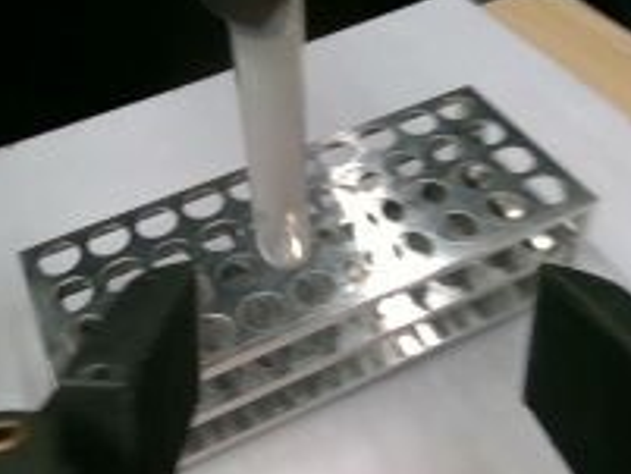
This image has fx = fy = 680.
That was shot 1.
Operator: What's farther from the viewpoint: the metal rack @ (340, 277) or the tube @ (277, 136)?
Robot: The metal rack.
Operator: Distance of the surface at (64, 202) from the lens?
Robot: About 43.4 cm.
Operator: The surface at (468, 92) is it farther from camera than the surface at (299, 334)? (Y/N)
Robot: Y.
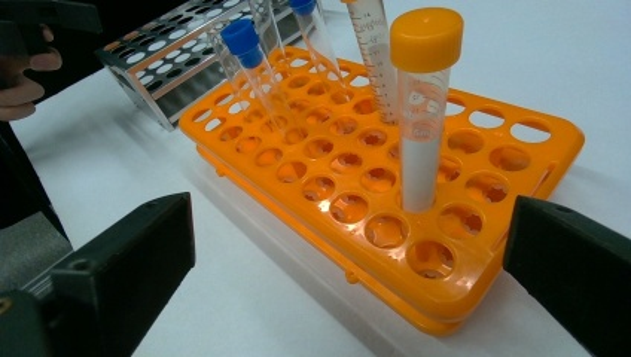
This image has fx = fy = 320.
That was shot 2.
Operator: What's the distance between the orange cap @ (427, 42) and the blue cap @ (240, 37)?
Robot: About 9.4 cm.
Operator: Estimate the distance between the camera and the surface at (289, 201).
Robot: About 17.3 cm.
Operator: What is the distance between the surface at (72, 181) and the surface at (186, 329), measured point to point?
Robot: About 23.1 cm.
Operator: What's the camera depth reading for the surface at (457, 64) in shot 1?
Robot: About 50.8 cm.
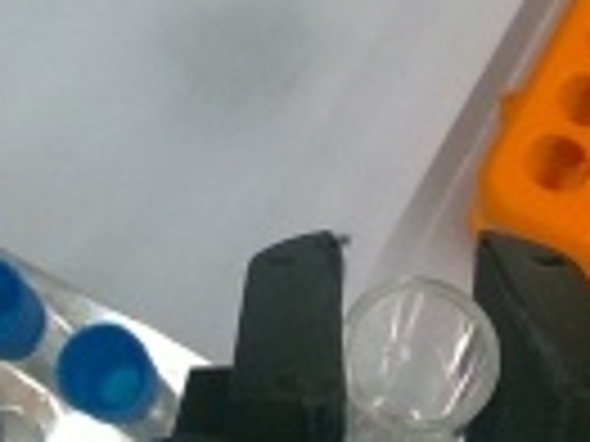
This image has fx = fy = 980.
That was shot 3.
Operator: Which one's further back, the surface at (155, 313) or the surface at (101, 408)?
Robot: The surface at (155, 313).
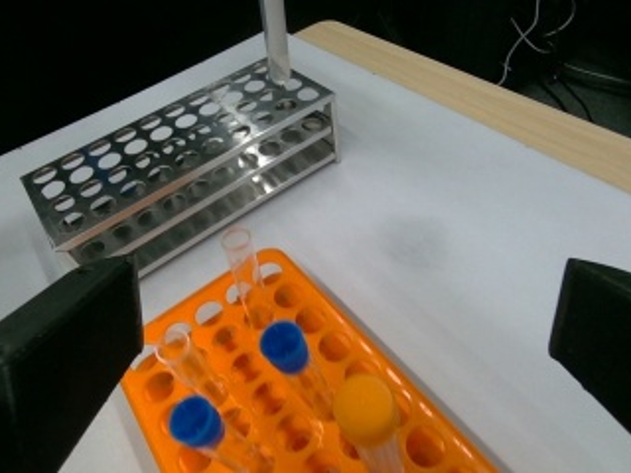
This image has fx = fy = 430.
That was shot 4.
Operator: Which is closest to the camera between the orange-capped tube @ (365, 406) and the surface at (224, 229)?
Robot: The orange-capped tube @ (365, 406).
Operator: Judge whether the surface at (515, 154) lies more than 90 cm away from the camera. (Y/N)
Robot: N.
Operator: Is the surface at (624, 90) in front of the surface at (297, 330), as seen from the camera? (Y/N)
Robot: N.
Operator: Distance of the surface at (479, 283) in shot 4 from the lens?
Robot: About 31.2 cm.
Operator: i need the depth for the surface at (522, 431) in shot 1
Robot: About 31.3 cm.
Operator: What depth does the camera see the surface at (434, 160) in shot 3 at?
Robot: About 32.2 cm.
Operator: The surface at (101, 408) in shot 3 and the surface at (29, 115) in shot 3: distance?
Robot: About 19.2 cm.
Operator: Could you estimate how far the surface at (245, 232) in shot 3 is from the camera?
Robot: About 31.4 cm.
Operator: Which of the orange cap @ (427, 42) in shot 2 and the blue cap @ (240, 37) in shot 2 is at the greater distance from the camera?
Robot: The blue cap.
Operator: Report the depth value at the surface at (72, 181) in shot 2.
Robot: About 32.3 cm.
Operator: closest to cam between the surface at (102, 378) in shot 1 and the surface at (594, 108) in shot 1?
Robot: The surface at (102, 378) in shot 1.
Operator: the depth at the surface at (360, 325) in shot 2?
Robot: About 16.7 cm.
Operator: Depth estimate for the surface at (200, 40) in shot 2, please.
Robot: About 35.7 cm.
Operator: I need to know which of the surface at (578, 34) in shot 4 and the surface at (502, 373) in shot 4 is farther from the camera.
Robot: The surface at (578, 34) in shot 4.
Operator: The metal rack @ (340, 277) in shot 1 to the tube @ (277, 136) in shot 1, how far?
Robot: About 13.5 cm.
